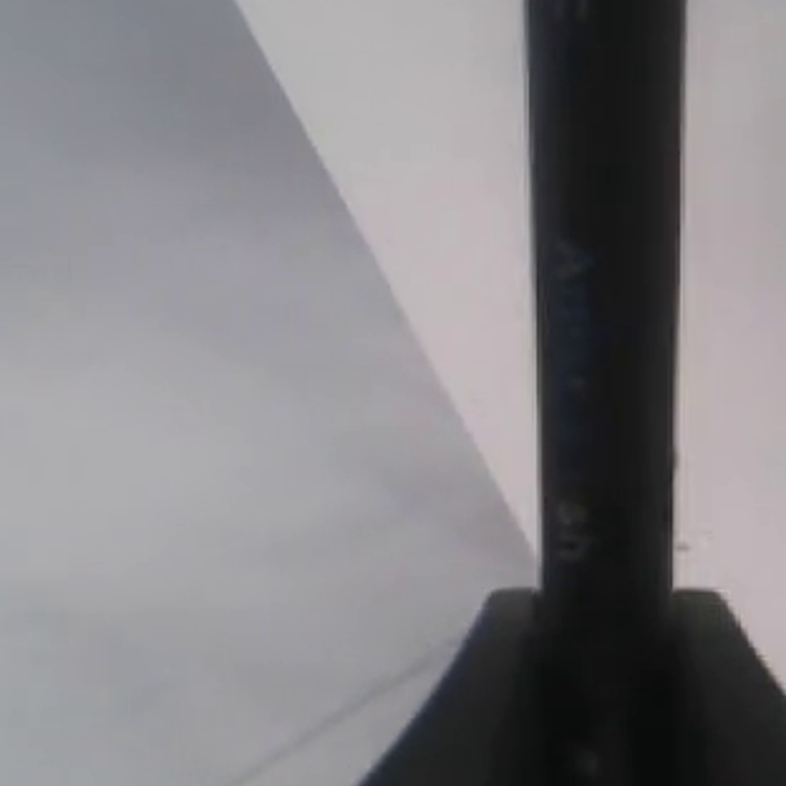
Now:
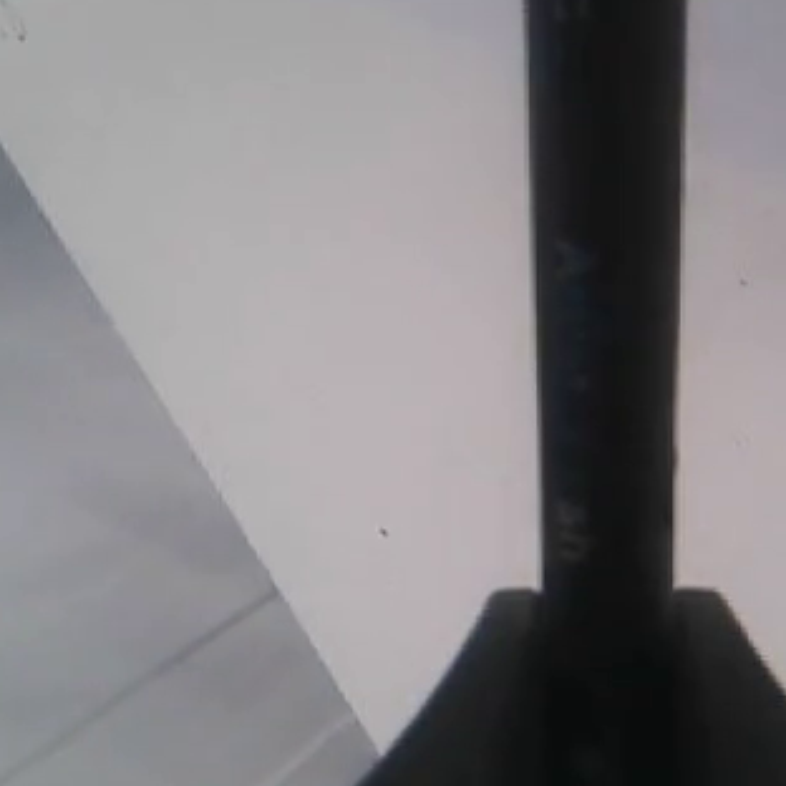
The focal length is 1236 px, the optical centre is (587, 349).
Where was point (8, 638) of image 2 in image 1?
[257, 613]
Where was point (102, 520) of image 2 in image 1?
[361, 486]
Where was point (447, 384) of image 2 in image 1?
[777, 354]
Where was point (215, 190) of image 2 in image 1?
[485, 90]
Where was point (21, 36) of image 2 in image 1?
out of view
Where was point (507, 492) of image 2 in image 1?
out of view
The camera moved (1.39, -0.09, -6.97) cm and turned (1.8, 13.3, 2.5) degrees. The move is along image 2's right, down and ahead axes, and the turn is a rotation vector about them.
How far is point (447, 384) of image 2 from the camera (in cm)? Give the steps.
Match in image 1: (777, 354)
Lens distortion: small
Corrected for the turn = (777, 354) rotated by (-1.8, -13.3, -2.5) degrees = (489, 391)
Parallax in x = 489 - 447 = 42 px
Pixels from centre = 489 - 587 = -98 px
Depth = (focal length * move right - pixels from centre * move ahead) / parallax = (1236 * 1.39 - (-98) * (-6.97)) / 42 = (1718.04 - 683.06) / 42 = 1034.98 / 42 = 24.6 cm
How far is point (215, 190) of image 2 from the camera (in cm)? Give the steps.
Match in image 1: (485, 90)
Lens distortion: small
Corrected for the turn = (485, 90) rotated by (-1.8, -13.3, -2.5) degrees = (176, 130)
Parallax in y = 130 - 190 = -60 px
Pixels from centre = 130 - 349 = -219 px
Depth = (focal length * move down - pixels from centre * move ahead) / parallax = (1236 * (-0.09) - (-219) * (-6.97)) / (-60) = (-111.24 - 1526.43) / (-60) = -1637.67 / (-60) = 27.3 cm
